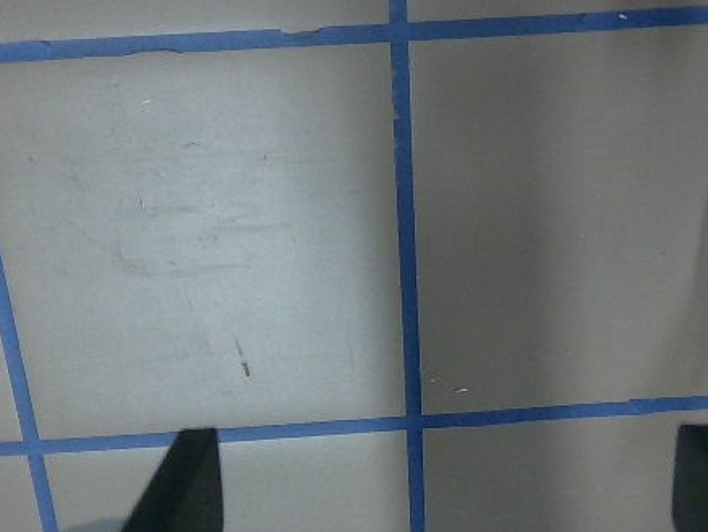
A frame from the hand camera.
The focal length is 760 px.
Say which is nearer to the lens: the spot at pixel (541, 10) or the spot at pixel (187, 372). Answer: the spot at pixel (541, 10)
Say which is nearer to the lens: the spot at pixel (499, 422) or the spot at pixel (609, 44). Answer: the spot at pixel (609, 44)
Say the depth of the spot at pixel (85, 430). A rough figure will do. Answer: 48 cm
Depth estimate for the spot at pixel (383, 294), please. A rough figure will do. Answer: 46 cm
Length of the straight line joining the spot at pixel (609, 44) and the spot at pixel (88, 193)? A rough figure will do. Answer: 30 cm
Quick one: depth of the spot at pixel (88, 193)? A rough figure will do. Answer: 44 cm
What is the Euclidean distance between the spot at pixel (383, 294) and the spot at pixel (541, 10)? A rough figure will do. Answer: 18 cm
